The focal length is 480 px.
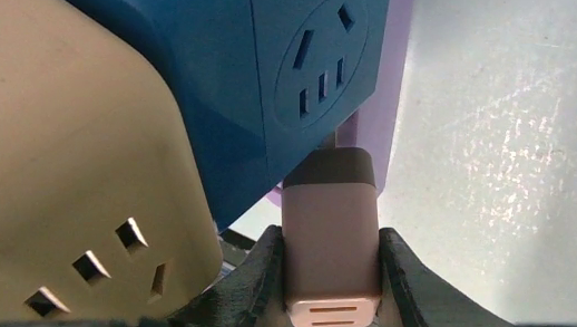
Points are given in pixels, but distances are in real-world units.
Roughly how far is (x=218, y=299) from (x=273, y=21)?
5.1 cm

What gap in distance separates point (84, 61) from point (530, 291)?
0.701 feet

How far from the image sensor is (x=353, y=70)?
118 mm

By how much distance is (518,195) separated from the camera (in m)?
0.18

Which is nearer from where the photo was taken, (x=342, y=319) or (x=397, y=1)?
(x=342, y=319)

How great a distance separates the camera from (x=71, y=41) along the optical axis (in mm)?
67

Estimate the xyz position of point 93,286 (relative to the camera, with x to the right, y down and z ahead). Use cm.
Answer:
(-2.9, 1.8, 7.3)

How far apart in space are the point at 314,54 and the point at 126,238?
0.05 metres

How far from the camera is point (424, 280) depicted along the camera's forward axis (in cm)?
9.5

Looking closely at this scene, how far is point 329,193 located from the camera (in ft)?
0.40

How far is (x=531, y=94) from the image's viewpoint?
14.4 centimetres

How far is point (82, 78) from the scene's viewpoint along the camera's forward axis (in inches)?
2.52

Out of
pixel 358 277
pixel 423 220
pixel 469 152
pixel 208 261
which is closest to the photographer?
pixel 208 261

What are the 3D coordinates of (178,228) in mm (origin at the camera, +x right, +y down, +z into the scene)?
(-18, 11, 81)

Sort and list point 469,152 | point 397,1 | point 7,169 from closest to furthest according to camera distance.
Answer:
point 7,169 < point 397,1 < point 469,152

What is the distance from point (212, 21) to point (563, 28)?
101 mm

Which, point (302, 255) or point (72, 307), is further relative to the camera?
point (302, 255)

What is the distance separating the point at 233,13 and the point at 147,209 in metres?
0.03

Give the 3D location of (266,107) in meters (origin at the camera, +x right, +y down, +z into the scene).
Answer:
(-0.004, -0.011, 0.097)

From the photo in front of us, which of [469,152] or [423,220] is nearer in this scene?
[469,152]

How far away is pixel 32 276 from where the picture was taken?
65mm

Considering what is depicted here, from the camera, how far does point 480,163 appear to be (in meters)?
0.18
